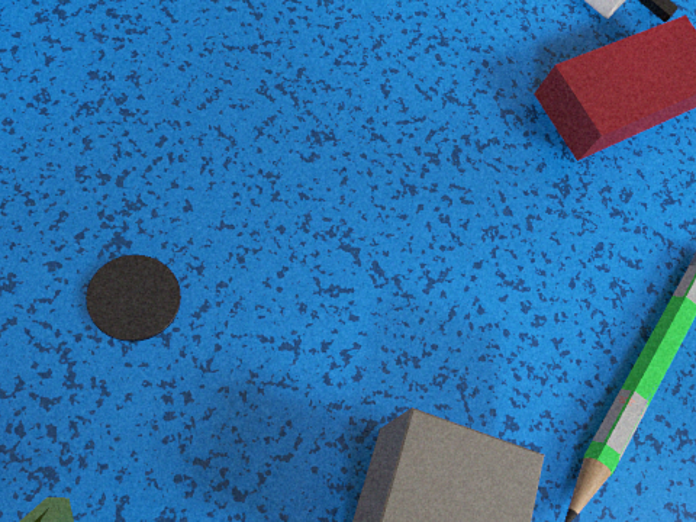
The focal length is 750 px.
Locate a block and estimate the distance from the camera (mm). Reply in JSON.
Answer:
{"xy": [630, 86], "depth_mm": 252}

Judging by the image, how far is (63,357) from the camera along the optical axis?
204mm

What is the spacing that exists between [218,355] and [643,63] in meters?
0.176

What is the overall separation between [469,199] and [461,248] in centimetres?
1.8

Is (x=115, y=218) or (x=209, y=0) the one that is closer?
(x=115, y=218)

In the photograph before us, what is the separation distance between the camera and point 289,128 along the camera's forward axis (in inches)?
9.52

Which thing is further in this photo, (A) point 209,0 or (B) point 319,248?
(A) point 209,0

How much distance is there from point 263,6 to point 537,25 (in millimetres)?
102

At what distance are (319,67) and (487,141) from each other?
0.205 feet

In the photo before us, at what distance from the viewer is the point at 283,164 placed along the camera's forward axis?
23.7cm

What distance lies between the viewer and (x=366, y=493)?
0.197 m

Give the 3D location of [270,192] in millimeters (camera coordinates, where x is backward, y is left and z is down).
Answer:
(-233, 24, -21)

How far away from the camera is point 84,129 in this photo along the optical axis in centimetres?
22.8

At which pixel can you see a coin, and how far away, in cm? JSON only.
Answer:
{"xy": [134, 297], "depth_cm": 21.1}

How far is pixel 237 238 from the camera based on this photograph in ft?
0.738

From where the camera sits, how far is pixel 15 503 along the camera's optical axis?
190 millimetres

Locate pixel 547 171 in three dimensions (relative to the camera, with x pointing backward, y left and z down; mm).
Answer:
(-255, -69, -31)

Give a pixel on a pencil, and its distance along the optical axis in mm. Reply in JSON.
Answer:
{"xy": [645, 376], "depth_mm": 224}

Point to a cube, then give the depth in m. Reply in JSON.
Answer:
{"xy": [447, 474], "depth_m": 0.176}

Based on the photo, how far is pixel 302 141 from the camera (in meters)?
0.241
